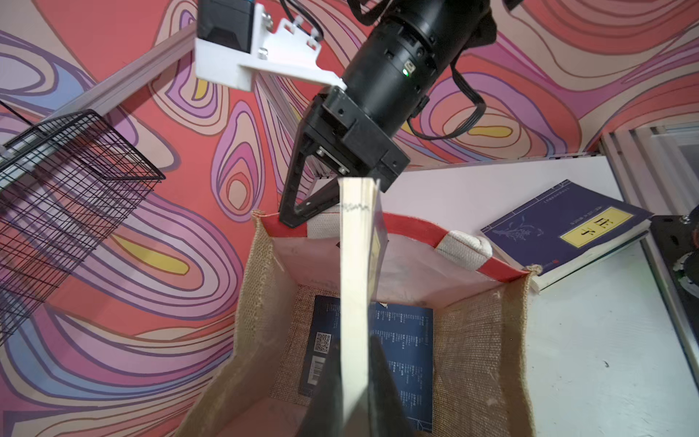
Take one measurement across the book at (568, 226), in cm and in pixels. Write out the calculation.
True size ~ 14.2 cm
Opposite edges: (548, 189), (588, 263)
Apparent size = sqrt((588 - 548)**2 + (263 - 189)**2) = 84 px
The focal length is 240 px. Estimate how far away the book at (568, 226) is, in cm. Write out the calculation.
Distance = focal length * true size / apparent size = 240 * 14.2 / 84 = 40.6 cm
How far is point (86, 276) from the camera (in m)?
0.372
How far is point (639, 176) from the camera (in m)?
0.442
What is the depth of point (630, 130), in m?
0.499
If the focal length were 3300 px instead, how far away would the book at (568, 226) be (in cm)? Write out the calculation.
Distance = focal length * true size / apparent size = 3300 * 14.2 / 84 = 557.9 cm
